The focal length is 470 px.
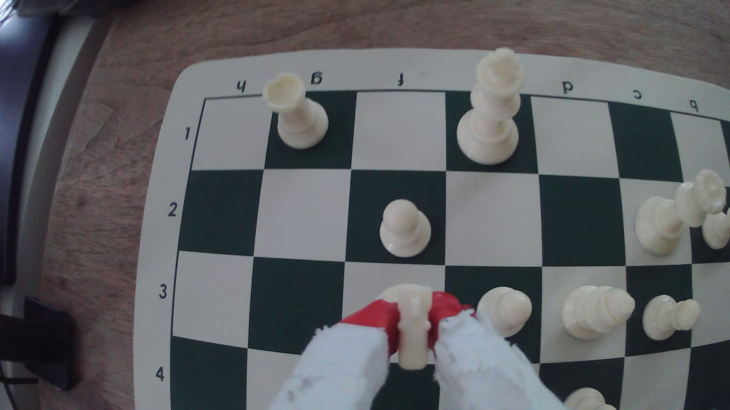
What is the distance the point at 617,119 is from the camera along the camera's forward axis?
7.10 inches

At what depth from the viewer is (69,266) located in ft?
0.628

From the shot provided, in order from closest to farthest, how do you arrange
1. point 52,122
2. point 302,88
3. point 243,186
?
point 302,88, point 243,186, point 52,122

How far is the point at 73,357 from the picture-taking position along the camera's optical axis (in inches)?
7.01

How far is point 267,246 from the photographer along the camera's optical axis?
0.181m

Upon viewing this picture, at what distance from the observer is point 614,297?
4.91 inches

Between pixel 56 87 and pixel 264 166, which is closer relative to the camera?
pixel 264 166

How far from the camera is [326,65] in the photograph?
0.200 m

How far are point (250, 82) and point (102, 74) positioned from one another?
0.113 m

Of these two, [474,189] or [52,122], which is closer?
[474,189]

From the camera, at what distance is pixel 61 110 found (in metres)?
0.224

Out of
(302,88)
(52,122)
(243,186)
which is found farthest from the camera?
(52,122)

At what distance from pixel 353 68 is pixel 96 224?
0.490 ft

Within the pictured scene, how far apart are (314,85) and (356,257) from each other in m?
0.079

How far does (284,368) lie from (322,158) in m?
0.085

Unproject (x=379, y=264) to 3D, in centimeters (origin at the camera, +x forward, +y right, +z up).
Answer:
(17.5, -0.2, -1.9)

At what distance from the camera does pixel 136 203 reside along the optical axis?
0.195 meters

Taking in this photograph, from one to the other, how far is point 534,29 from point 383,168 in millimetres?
102

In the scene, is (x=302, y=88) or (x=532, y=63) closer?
(x=302, y=88)

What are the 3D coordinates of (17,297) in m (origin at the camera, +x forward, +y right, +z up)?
(0.194, -0.229, -0.052)

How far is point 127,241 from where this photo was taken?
190 millimetres

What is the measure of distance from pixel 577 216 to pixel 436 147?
0.063m

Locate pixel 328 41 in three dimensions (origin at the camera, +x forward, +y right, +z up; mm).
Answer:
(205, -26, 81)
